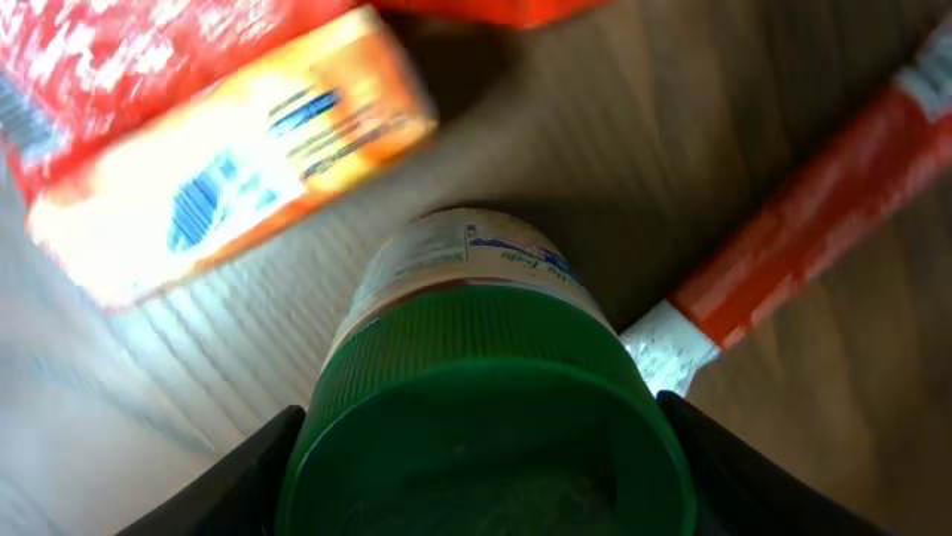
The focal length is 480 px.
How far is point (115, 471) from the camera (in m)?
0.171
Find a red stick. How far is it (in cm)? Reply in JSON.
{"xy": [805, 194], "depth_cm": 13.6}
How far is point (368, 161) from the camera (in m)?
0.088
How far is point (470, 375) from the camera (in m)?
0.068
